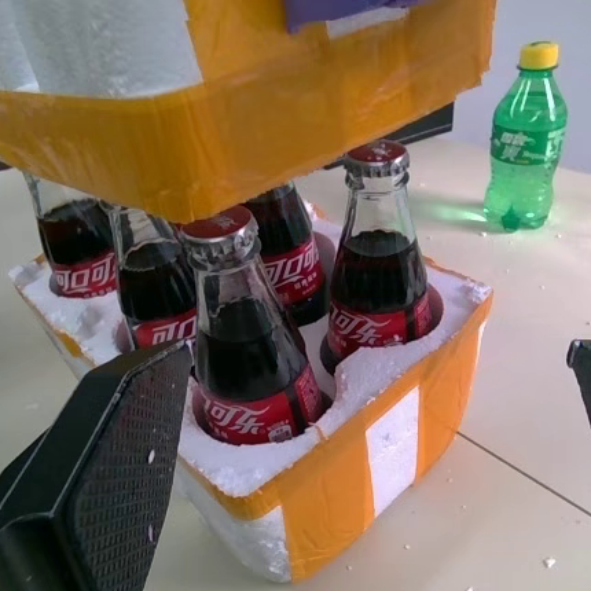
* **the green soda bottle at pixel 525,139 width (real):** 6.3 cm.
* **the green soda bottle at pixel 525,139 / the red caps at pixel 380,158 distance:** 31.4 cm.
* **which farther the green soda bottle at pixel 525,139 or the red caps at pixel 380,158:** The green soda bottle.
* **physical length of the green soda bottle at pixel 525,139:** 16.1 cm.
